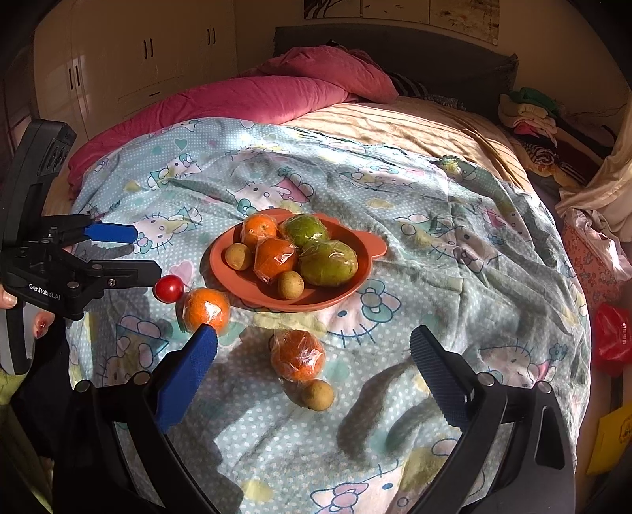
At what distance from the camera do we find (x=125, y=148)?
12.32 inches

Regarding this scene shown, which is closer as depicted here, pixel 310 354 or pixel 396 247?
pixel 310 354

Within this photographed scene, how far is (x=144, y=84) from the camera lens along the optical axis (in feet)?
4.392

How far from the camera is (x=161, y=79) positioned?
1.455 meters

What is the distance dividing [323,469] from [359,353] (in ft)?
0.305

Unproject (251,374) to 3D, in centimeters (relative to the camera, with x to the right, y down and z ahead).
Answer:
(-4.6, 8.5, 16.4)

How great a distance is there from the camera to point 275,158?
14.83 inches

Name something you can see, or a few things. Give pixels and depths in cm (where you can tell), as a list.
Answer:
- pink duvet [245,99]: 51.5 cm
- orange bear-eared plate [369,245]: 22.7 cm
- red bag [612,340]
- red tomato [169,289]: 19.7 cm
- small brown fruit [317,390]: 14.5 cm

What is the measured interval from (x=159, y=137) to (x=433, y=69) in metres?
1.838

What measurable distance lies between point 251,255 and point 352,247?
100 millimetres

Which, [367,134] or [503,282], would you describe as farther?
[367,134]

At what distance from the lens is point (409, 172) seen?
391 mm

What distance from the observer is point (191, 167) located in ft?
1.221

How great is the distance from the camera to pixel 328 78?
75.5 cm

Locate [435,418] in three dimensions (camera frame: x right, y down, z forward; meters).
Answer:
(0.083, 0.108, 0.124)

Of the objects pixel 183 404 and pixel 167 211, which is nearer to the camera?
pixel 183 404

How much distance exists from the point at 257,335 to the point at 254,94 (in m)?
0.627

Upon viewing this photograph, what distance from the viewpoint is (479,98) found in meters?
1.144
